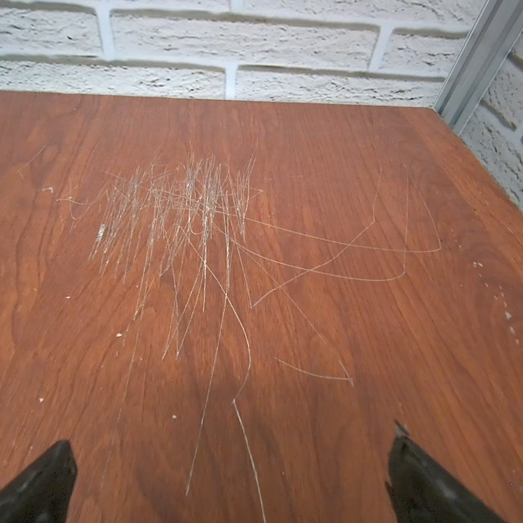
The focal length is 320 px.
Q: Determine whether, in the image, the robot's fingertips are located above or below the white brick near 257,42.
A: Below
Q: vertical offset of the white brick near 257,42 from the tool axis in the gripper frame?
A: Up 15.7 centimeters
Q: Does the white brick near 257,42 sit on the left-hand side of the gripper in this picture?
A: No
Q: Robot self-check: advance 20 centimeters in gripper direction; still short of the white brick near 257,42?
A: Yes
